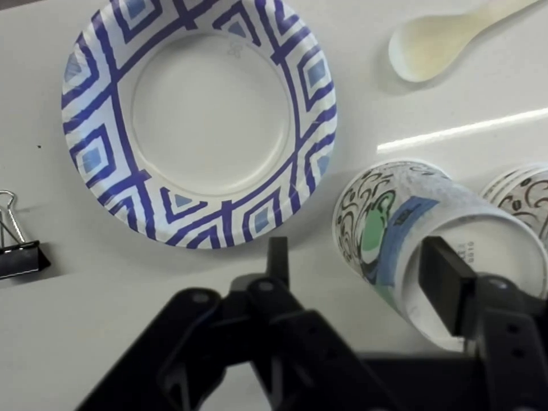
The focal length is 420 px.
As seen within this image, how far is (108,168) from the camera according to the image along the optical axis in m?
0.244

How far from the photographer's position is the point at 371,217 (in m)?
0.218

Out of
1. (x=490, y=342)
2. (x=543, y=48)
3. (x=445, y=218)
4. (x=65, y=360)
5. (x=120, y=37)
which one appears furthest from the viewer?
(x=65, y=360)

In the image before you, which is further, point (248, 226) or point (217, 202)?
point (217, 202)

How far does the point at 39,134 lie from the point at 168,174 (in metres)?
0.085

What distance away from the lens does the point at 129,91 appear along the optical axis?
25.7cm

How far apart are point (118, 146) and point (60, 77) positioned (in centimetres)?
5.9

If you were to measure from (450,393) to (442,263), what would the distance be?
0.215 ft

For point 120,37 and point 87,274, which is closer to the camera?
point 120,37

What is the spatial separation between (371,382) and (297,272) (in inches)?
8.24

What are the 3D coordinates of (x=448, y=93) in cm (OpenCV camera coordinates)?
(11.1, -7.1, 26.3)

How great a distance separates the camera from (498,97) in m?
0.263

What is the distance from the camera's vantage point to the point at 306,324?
0.319 ft

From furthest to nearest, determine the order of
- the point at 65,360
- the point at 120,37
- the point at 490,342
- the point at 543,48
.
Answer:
the point at 65,360 → the point at 543,48 → the point at 120,37 → the point at 490,342

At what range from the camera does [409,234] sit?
0.572ft

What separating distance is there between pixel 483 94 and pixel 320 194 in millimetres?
121

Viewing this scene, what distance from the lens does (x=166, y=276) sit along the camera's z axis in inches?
11.21

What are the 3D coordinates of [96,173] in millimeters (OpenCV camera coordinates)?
(-99, -18, 237)

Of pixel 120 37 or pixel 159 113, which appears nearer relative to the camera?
pixel 120 37

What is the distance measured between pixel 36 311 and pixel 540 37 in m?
0.373

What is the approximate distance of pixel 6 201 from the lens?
0.275m

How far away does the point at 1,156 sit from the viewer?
0.886 ft

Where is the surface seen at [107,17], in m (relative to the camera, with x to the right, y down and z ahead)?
(-0.088, -0.099, 0.223)
